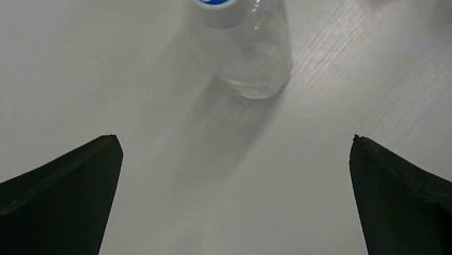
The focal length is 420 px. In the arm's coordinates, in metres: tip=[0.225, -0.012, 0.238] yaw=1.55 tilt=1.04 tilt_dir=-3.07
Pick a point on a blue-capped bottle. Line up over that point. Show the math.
Blue-capped bottle: at (237, 37)
Spot straight below the gripper: (282, 160)
Gap right in the picture ≈ -0.009 m
Gap up in the picture ≈ 0.062 m
Picture right, in the arm's axes = (cos(yaw), sin(yaw)) = (cos(1.55), sin(1.55)) = (0.021, 1.000)
Picture up, in the arm's axes = (-sin(yaw), cos(yaw)) = (-1.000, 0.021)
Move = gap right * picture right + gap up * picture up = -0.009 * (0.021, 1.000) + 0.062 * (-1.000, 0.021) = (-0.062, -0.008) m
Goal = tip + move = (0.225, -0.012) + (-0.062, -0.008) = (0.163, -0.020) m
Length of the move = sqrt((-0.062)^2 + (-0.008)^2) = 0.063 m
Already lined up (within 0.02 m)? 0.063 >= 0.02, so no
